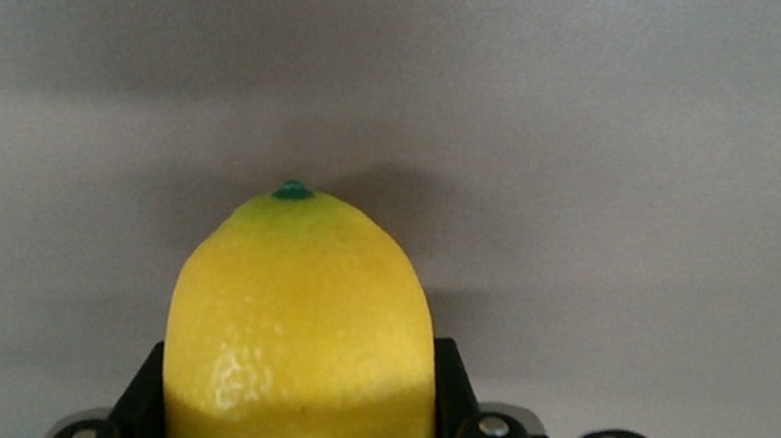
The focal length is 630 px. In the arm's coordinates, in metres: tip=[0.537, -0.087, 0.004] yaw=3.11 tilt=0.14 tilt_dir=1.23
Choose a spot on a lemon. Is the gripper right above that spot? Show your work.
Lemon: at (296, 365)
Where the gripper would land: (311, 332)
Gap right in the picture ~ 0.002 m
Gap up in the picture ~ 0.027 m, ignoring height (the point only appears below the landing spot because of the viewpoint)
Picture right, in the arm's axes = (cos(yaw), sin(yaw)) = (cos(3.11), sin(3.11)) = (-1.000, 0.032)
Picture up, in the arm's axes = (-sin(yaw), cos(yaw)) = (-0.032, -1.000)
Move = gap right * picture right + gap up * picture up = 0.002 * (-1.000, 0.032) + 0.027 * (-0.032, -1.000) = (-0.003, -0.027) m
New position = tip + move = (0.537, -0.087) + (-0.003, -0.027) = (0.534, -0.114) m
Distance to move = sqrt((-0.003)**2 + (-0.027)**2) = 0.027 m
Lined up (within 0.02 m)? 0.027 >= 0.02, so no
